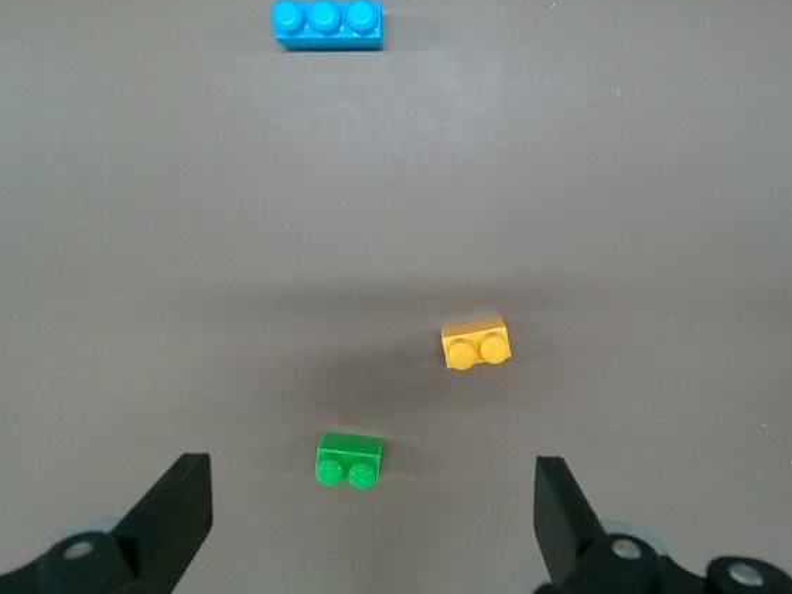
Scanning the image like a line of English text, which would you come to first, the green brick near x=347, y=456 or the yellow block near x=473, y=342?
the green brick
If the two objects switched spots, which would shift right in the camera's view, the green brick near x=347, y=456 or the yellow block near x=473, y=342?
the green brick
